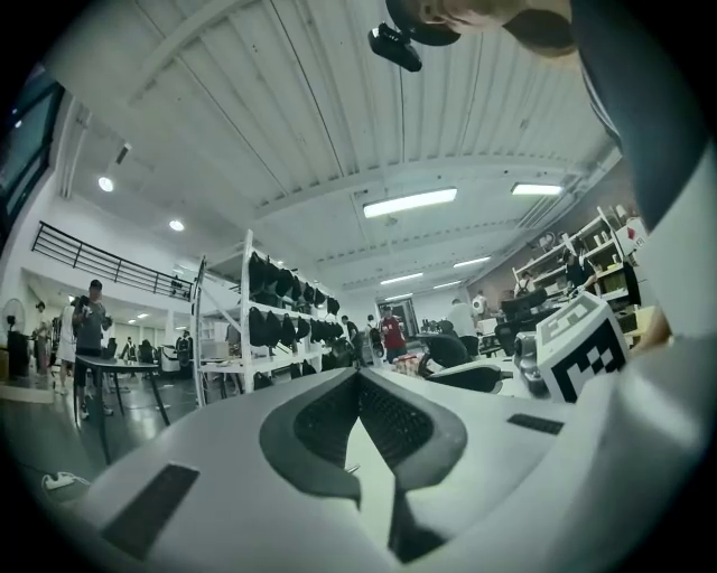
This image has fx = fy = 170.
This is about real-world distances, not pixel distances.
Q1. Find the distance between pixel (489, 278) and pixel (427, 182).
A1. 15.1 feet

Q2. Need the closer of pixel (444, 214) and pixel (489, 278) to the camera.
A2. Pixel (444, 214)

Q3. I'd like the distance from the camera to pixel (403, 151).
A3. 5.3 feet

